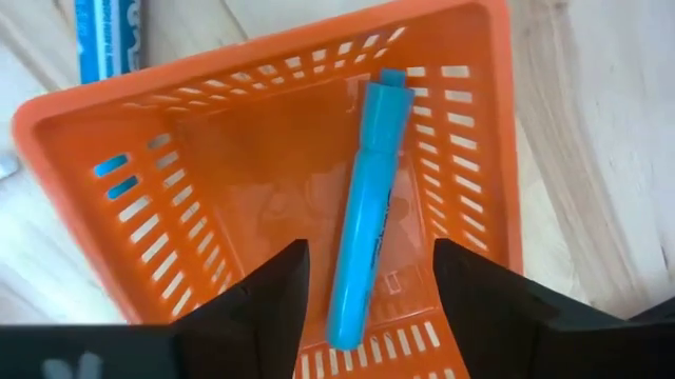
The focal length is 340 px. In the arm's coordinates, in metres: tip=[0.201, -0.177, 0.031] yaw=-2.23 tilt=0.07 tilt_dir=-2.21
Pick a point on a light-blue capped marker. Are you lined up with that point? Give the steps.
Light-blue capped marker: at (363, 211)
Where the gripper would land: (361, 218)
Gap right in the picture ≈ 0.001 m
Gap up in the picture ≈ 0.003 m
Picture right, in the arm's axes = (cos(yaw), sin(yaw)) = (cos(-2.23), sin(-2.23)) = (-0.612, -0.790)
Picture up, in the arm's axes = (-sin(yaw), cos(yaw)) = (0.790, -0.612)
Move = gap right × picture right + gap up × picture up = 0.001 × (-0.612, -0.790) + 0.003 × (0.790, -0.612) = (0.002, -0.003) m
Target = tip + move = (0.201, -0.177) + (0.002, -0.003) = (0.203, -0.180) m
Distance to move = √(0.002² + (-0.003)²) = 0.004 m
Lined up (within 0.02 m)? 0.004 < 0.02, so yes
